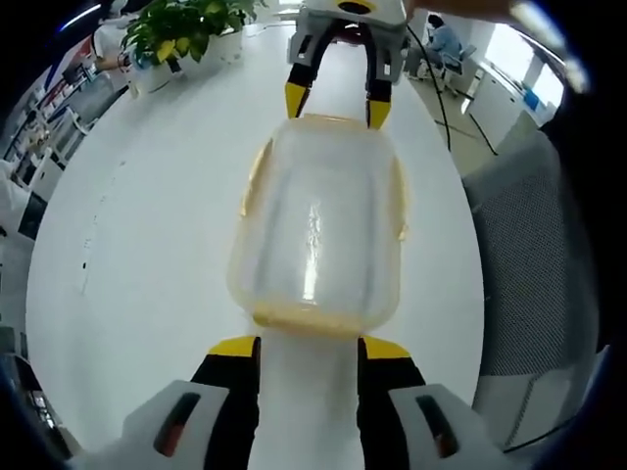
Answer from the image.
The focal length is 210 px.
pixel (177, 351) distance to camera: 160 millimeters
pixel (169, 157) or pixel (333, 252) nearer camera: pixel (333, 252)
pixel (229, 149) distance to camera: 254 millimeters
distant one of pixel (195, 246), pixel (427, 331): pixel (195, 246)
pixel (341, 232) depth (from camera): 217 millimeters
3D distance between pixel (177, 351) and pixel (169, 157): 280 millimeters
